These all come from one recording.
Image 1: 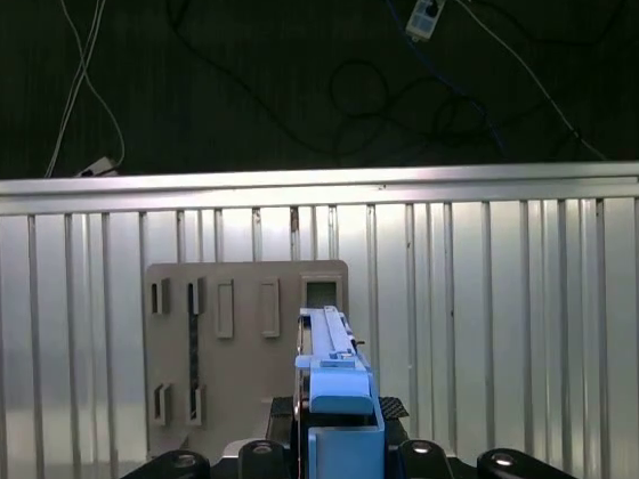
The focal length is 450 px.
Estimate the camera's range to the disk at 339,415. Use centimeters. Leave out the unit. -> 12.6
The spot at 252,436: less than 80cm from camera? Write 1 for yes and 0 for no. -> 1
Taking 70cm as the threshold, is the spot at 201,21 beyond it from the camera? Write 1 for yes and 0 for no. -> 1
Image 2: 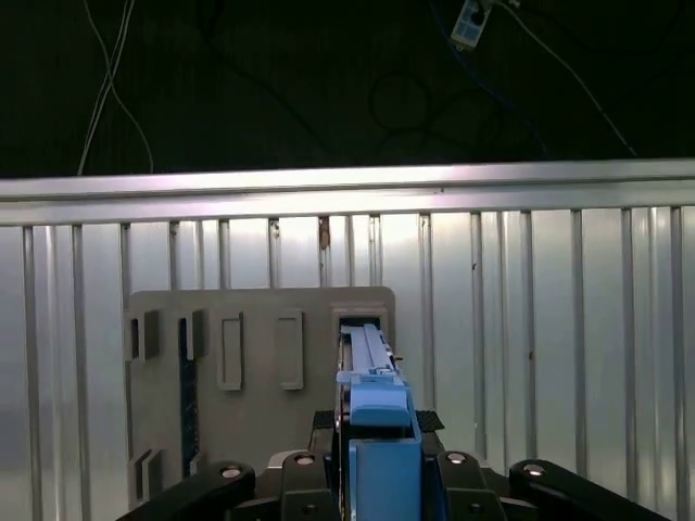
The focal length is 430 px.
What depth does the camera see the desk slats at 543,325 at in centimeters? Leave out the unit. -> 33.9
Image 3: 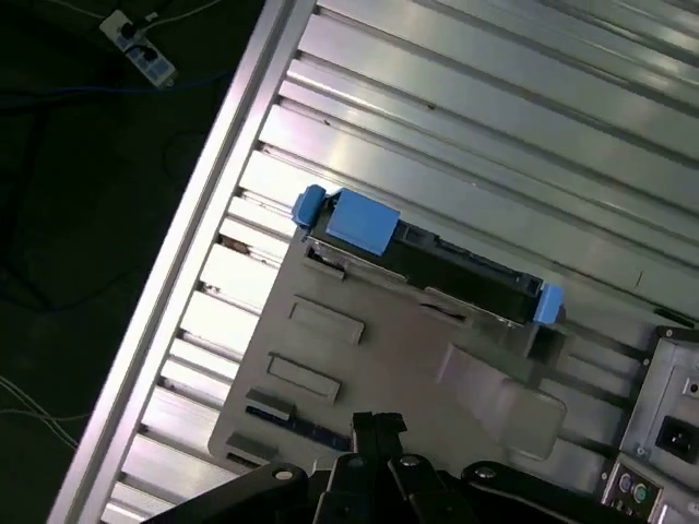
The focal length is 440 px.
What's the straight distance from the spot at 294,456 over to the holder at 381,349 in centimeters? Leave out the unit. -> 10.2
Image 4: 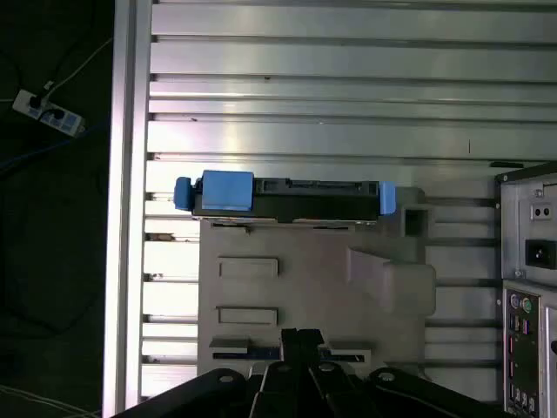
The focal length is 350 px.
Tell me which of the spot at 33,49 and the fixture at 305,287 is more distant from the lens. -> spot at 33,49
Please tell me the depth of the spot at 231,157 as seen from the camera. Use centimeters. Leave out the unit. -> 34.3
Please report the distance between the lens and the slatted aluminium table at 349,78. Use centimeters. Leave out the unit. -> 34.5
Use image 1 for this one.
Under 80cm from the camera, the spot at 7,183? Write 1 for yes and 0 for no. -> 1
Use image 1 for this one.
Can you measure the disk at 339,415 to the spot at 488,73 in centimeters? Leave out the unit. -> 138.2
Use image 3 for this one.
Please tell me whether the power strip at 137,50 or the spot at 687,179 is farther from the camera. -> power strip at 137,50
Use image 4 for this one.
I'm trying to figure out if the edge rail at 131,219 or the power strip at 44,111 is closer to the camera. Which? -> edge rail
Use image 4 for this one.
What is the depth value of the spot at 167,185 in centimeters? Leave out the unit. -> 34.1
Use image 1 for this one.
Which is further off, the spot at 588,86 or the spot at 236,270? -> spot at 588,86
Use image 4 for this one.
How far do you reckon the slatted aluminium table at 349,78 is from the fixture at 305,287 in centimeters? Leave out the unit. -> 21.1
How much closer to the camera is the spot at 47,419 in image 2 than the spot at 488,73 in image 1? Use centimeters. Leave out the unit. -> 96.7
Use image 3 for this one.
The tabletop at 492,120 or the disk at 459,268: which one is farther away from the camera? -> tabletop
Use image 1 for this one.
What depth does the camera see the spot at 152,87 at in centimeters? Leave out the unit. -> 129.4
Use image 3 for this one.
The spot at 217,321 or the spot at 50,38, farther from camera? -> spot at 50,38
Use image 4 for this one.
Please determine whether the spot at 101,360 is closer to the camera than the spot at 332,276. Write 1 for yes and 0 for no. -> 0
